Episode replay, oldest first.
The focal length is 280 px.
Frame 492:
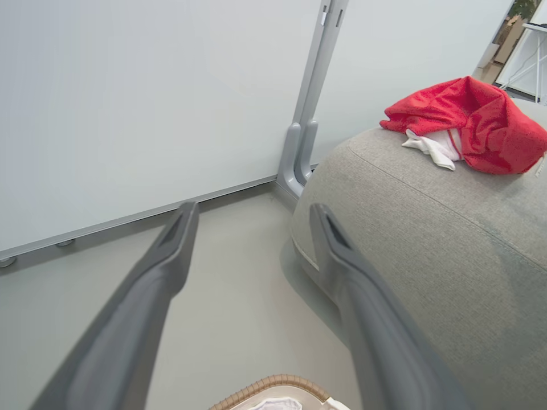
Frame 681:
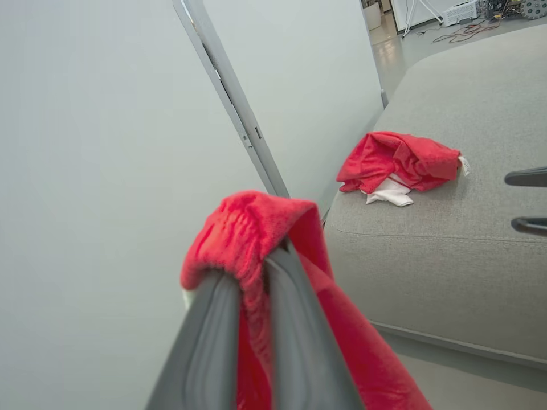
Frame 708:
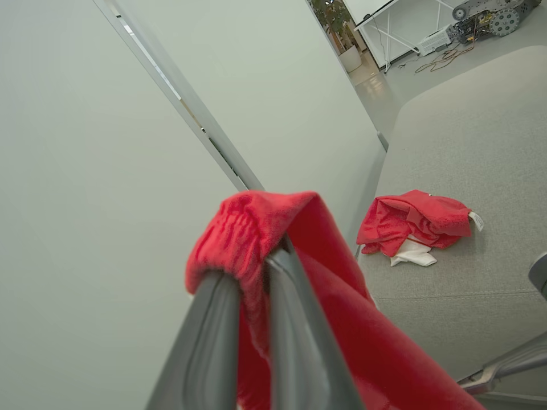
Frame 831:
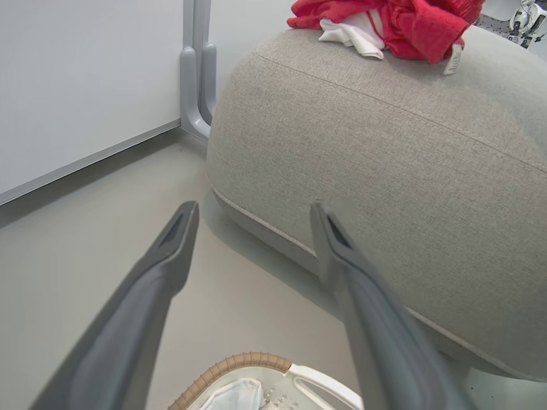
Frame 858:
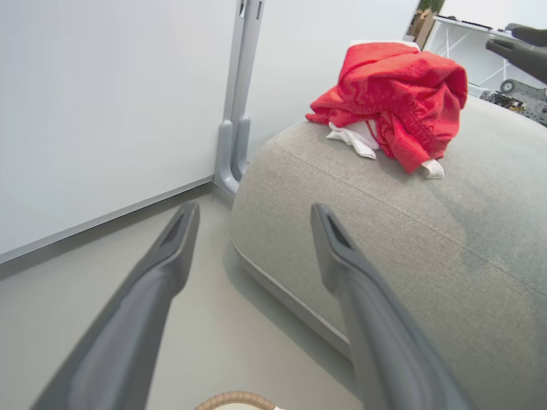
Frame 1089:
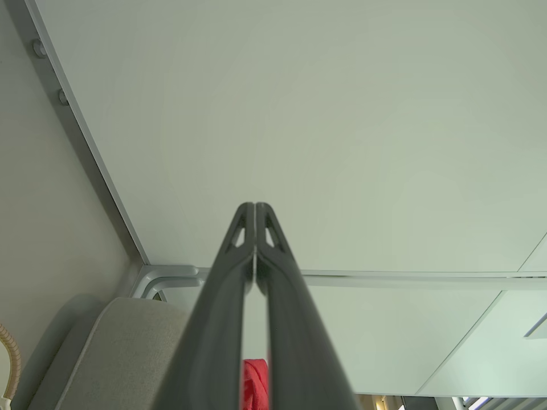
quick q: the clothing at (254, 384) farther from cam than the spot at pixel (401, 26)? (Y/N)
Y
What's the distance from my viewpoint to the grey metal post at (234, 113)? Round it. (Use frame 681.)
about 71 cm
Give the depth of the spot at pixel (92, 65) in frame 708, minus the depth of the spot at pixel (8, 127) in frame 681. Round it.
16 cm
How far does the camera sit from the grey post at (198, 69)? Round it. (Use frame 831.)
about 61 cm
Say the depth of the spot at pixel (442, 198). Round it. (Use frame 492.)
about 38 cm
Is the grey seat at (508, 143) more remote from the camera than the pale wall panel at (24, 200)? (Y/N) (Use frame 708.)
Y
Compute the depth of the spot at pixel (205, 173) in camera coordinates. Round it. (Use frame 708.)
about 67 cm
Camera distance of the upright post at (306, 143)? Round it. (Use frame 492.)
about 80 cm
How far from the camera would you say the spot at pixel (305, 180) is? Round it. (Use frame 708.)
about 98 cm
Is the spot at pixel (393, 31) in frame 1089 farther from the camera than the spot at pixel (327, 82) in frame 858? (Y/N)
N
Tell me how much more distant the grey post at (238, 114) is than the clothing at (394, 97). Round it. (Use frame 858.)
about 36 cm
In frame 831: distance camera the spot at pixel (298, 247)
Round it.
about 41 cm
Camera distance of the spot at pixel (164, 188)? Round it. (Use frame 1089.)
about 69 cm
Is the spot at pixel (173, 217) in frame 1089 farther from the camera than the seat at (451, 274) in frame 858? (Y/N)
Y
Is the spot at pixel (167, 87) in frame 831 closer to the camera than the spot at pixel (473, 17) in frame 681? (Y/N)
Y
